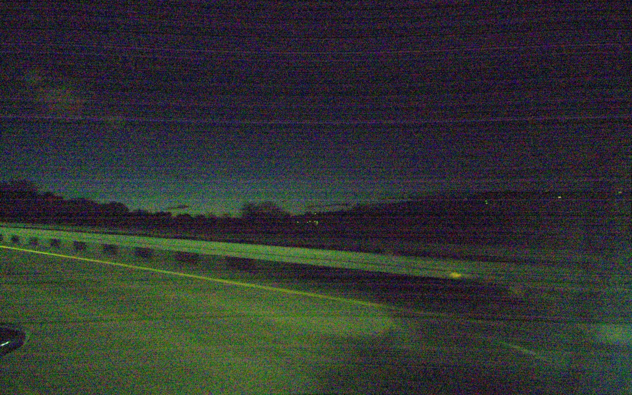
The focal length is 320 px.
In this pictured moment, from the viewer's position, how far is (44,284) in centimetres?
625

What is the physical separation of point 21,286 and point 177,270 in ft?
9.11

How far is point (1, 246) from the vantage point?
41.1 feet

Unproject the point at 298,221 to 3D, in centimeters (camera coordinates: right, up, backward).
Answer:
(-278, -265, -4906)

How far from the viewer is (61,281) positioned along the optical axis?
6653 millimetres

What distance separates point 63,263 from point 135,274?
10.4ft

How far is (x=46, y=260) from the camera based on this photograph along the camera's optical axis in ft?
30.0

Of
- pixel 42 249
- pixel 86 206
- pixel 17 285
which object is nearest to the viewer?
pixel 17 285

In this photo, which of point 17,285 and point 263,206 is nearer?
point 17,285

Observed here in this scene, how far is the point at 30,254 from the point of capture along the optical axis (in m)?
10.4

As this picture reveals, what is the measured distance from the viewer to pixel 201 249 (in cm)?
805

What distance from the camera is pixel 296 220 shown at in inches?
1931

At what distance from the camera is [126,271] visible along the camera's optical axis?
7.54 m

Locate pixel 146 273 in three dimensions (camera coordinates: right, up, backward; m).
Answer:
(-3.89, -1.53, -7.40)

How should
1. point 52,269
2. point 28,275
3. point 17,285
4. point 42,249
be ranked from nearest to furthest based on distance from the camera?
1. point 17,285
2. point 28,275
3. point 52,269
4. point 42,249

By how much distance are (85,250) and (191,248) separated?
236 inches

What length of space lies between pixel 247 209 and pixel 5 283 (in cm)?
3864

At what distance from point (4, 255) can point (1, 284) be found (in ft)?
17.9

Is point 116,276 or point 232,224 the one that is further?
point 232,224

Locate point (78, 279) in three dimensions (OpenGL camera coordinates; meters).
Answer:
(-4.96, -1.52, -6.74)

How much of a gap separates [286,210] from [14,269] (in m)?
40.4

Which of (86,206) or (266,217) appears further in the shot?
(266,217)

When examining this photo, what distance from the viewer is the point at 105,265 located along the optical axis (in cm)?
842
